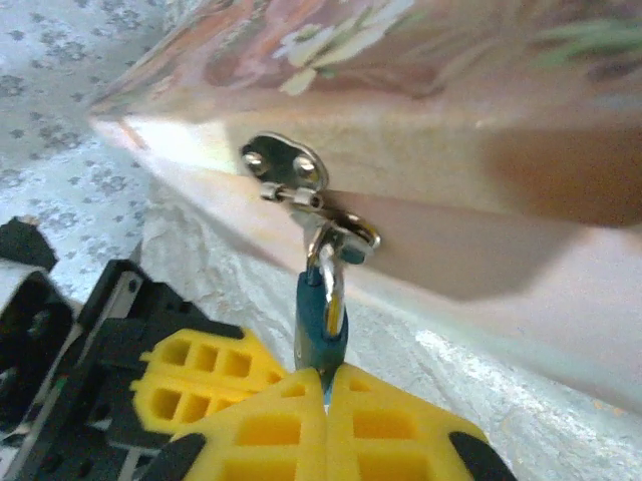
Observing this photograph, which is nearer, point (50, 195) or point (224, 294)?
point (224, 294)

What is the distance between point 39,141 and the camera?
1.698 ft

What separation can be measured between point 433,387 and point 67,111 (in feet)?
1.864

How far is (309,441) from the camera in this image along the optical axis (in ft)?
0.203

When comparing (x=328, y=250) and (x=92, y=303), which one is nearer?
(x=328, y=250)

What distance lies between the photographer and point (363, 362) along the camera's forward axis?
0.289 m

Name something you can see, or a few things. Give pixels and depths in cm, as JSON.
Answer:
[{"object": "padlock", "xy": [323, 319], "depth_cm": 8.7}]

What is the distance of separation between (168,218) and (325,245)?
480 millimetres

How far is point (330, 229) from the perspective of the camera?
8.6 cm

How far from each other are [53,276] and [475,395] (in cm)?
61.2

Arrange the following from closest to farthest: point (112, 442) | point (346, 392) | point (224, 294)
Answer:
point (346, 392) < point (112, 442) < point (224, 294)

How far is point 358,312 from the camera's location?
290 mm

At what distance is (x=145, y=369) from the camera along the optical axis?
0.487ft

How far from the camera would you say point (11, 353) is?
0.372ft

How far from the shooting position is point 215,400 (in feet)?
0.478

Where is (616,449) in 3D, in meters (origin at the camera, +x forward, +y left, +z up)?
(0.181, -0.137, -0.097)

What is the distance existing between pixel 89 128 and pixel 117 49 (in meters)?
0.117

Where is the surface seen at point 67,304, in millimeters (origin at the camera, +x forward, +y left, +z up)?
(137, 90, -22)
